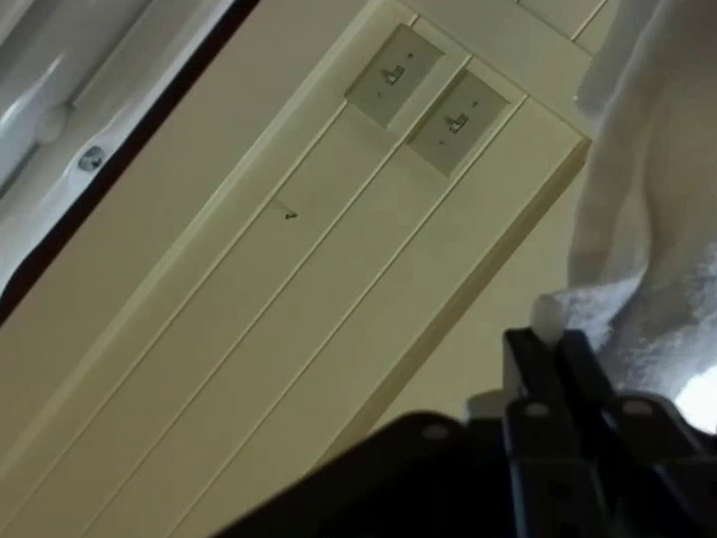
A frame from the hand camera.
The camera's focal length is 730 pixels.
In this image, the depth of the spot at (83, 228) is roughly 0.975 m.
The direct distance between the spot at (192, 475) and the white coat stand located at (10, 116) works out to 0.761 m.
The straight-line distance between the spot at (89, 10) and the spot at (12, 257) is 0.073 m.
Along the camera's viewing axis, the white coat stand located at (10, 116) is 0.212 m out.
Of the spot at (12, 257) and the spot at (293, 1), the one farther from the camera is the spot at (293, 1).
